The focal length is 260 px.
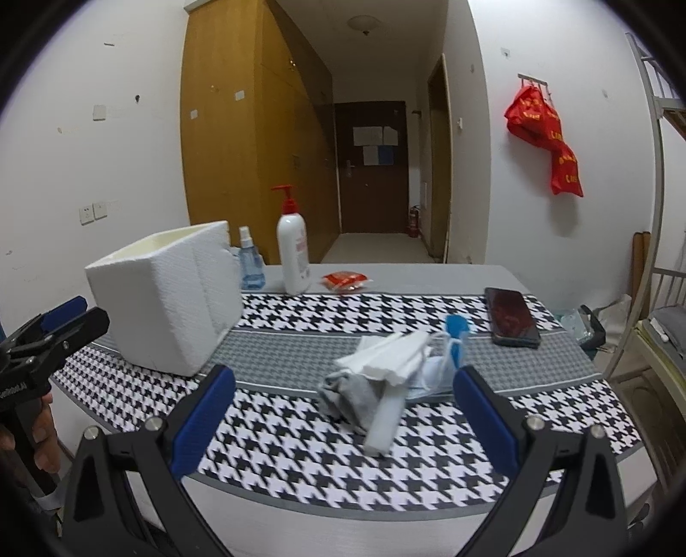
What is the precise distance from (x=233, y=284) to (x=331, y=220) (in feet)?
10.527

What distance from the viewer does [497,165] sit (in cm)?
105.2

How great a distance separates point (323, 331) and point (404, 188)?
3734 mm

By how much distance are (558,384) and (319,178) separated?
2.900 meters

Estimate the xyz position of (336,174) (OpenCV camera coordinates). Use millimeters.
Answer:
(-102, -1765, 3678)

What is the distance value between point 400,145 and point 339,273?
11.865ft

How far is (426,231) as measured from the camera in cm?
317.0

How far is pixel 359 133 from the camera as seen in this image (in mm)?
3360

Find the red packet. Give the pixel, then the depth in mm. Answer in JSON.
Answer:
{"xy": [345, 281], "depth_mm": 474}

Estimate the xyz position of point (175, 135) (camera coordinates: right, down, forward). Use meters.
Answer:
(-1.114, -1.035, 1.247)

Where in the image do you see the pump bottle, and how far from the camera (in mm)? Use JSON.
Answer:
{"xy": [294, 253], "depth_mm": 451}

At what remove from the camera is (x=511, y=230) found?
3.862 feet

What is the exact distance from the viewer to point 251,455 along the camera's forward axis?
193mm

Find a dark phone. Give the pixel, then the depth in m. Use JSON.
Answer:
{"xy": [512, 317], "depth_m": 0.344}

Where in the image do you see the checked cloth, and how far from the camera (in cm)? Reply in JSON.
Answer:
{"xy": [300, 450], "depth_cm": 20.1}

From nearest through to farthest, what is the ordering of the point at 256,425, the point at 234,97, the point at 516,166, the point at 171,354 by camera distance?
the point at 256,425
the point at 171,354
the point at 516,166
the point at 234,97

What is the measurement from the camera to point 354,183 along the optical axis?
371.1 cm

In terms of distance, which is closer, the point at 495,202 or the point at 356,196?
the point at 495,202

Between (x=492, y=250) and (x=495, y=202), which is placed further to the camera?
(x=492, y=250)

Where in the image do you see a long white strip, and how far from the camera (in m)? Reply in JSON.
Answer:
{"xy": [386, 418], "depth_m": 0.210}

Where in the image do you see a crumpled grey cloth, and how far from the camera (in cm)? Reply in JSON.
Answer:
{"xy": [343, 392], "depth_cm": 21.3}

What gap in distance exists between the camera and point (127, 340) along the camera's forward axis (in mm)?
272

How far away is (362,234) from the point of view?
3.980 meters
